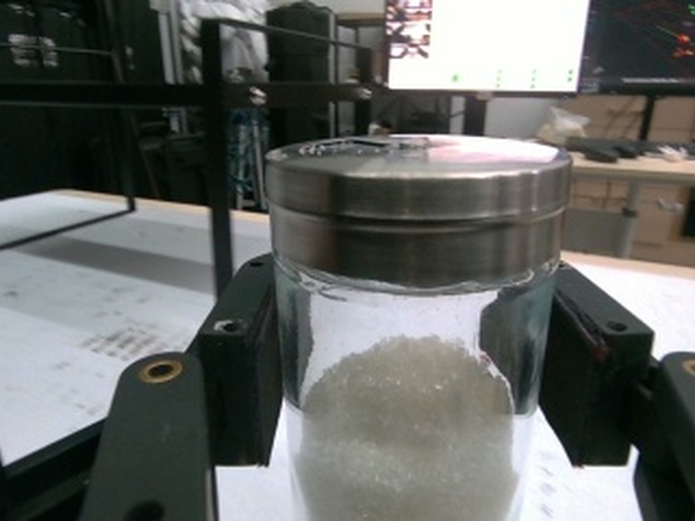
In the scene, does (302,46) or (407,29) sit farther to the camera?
(302,46)

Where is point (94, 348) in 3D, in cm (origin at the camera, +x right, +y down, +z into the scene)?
(-15.1, 5.2, 28.4)

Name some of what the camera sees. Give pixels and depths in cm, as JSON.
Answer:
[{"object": "jar", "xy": [418, 326], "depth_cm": 5.6}]

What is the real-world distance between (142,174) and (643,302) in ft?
4.71

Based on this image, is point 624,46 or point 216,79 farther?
point 624,46

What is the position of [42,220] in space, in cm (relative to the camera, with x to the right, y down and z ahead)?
(-34.8, -4.6, 54.3)

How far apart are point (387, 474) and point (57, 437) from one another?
0.691 ft

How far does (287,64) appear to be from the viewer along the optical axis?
2.41 metres

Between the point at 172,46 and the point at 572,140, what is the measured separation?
1.99m

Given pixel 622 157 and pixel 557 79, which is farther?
pixel 557 79

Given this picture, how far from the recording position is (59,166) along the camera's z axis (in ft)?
4.19

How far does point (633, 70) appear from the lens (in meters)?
1.35

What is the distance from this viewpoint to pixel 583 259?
0.44 meters

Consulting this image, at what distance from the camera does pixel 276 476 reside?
0.630 feet

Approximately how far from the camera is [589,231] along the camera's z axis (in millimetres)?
1476

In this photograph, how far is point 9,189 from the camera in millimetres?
1812

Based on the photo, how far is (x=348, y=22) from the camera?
9.799 ft

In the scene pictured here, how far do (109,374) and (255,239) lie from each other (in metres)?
0.24
